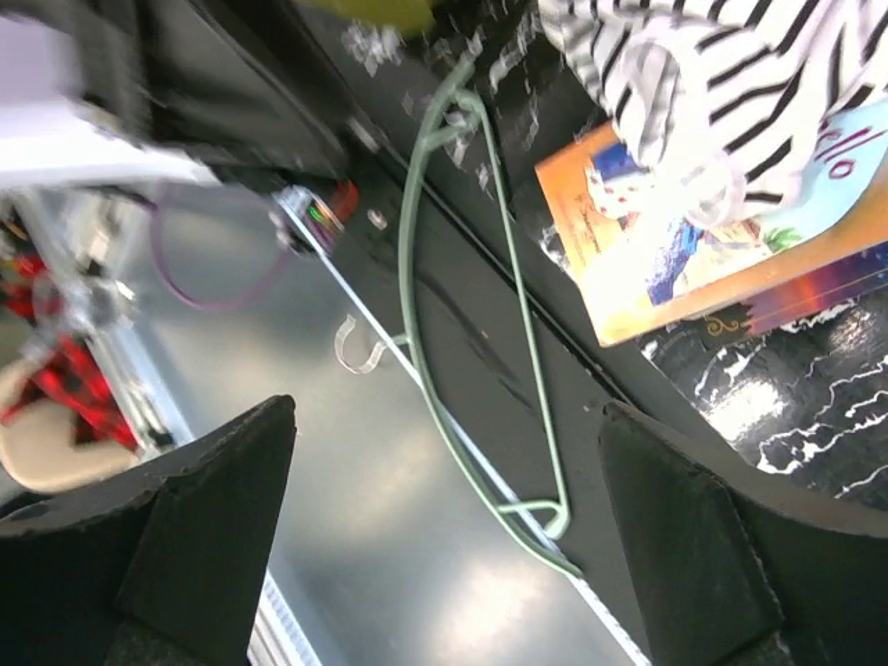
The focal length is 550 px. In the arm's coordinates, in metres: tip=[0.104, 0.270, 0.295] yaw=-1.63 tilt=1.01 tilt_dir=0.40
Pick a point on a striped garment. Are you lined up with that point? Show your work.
Striped garment: at (716, 90)
Where the gripper would land, going straight down: (678, 362)
Error right in the image: about 0.043 m
Error up in the image: about 0.139 m
Image right, in the arm's axes = (cos(yaw), sin(yaw)) = (cos(-1.63), sin(-1.63)) = (-0.059, -0.998)
Image up, in the arm's axes = (-sin(yaw), cos(yaw)) = (0.998, -0.059)
Move = error right * image right + error up * image up = 0.043 * (-0.059, -0.998) + 0.139 * (0.998, -0.059) = (0.136, -0.051) m
Target = tip + move = (0.104, 0.270) + (0.136, -0.051) = (0.240, 0.219) m
Distance to move = sqrt(0.136^2 + (-0.051)^2) = 0.145 m
Lined up (within 0.02 m)? 0.145 >= 0.02, so no
